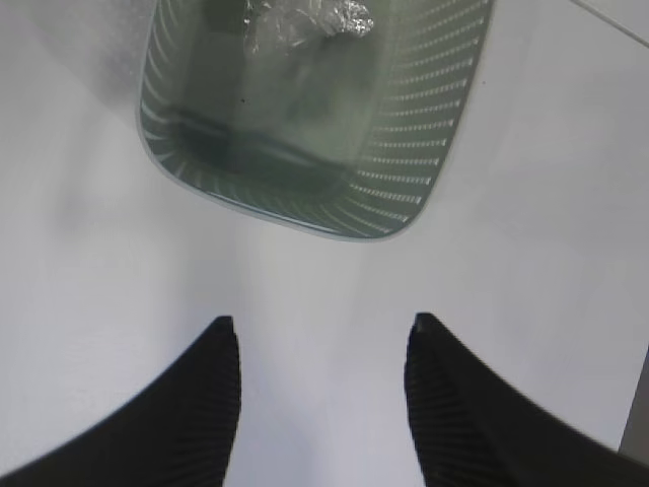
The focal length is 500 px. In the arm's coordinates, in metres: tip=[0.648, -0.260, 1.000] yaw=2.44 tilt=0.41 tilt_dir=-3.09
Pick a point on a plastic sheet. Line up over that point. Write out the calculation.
Plastic sheet: at (304, 19)
Going straight down, the gripper lands at: (215, 218)
Gap right in the image ≈ 0.051 m
Gap up in the image ≈ 0.118 m
Image right, in the arm's axes = (cos(yaw), sin(yaw)) = (cos(2.44), sin(2.44)) = (-0.764, 0.645)
Image up, in the arm's axes = (-sin(yaw), cos(yaw)) = (-0.645, -0.764)
Move = gap right × image right + gap up × image up = 0.051 × (-0.764, 0.645) + 0.118 × (-0.645, -0.764) = (-0.115, -0.057) m
Goal = tip + move = (0.648, -0.260) + (-0.115, -0.057) = (0.533, -0.317) m
Distance to move = √((-0.115)² + (-0.057)²) = 0.128 m
Lined up before moving (within 0.02 m)? 0.128 ≥ 0.02, so no
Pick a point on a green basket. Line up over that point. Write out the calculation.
Green basket: at (406, 193)
Going straight down, the gripper lands at: (215, 218)
Gap right in the image ≈ 0.094 m
Gap up in the image ≈ 0.019 m
Image right, in the arm's axes = (cos(yaw), sin(yaw)) = (cos(2.44), sin(2.44)) = (-0.764, 0.645)
Image up, in the arm's axes = (-sin(yaw), cos(yaw)) = (-0.645, -0.764)
Move = gap right × image right + gap up × image up = 0.094 × (-0.764, 0.645) + 0.019 × (-0.645, -0.764) = (-0.084, 0.046) m
Goal = tip + move = (0.648, -0.260) + (-0.084, 0.046) = (0.564, -0.214) m
Distance to move = √((-0.084)² + 0.046²) = 0.096 m
Lined up before moving (within 0.02 m)? 0.096 ≥ 0.02, so no
